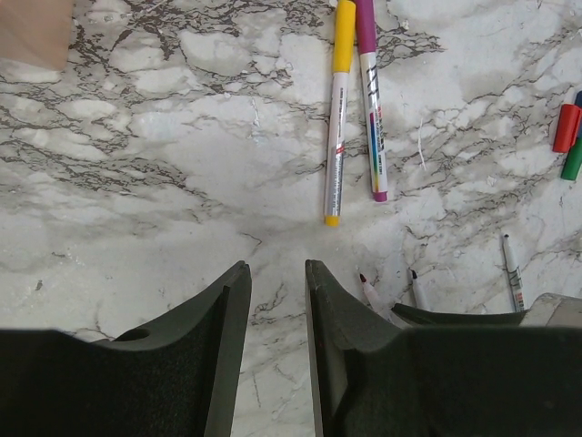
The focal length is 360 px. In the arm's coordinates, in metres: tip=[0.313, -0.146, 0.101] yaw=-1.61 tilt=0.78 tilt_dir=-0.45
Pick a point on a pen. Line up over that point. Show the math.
Pen: at (332, 208)
Where the gripper would land: (232, 230)
Gap right in the image ≈ 0.066 m
Gap up in the image ≈ 0.012 m
Image right, in the arm's axes = (cos(yaw), sin(yaw)) = (cos(-1.61), sin(-1.61)) = (-0.039, -0.999)
Image up, in the arm's axes = (-sin(yaw), cos(yaw)) = (0.999, -0.039)
Move = gap right × image right + gap up × image up = 0.066 × (-0.039, -0.999) + 0.012 × (0.999, -0.039) = (0.009, -0.066) m
Target = tip + move = (0.313, -0.146) + (0.009, -0.066) = (0.322, -0.212) m
Distance to move = √(0.009² + (-0.066)²) = 0.067 m
Lined up already (within 0.02 m)? 0.067 ≥ 0.02, so no
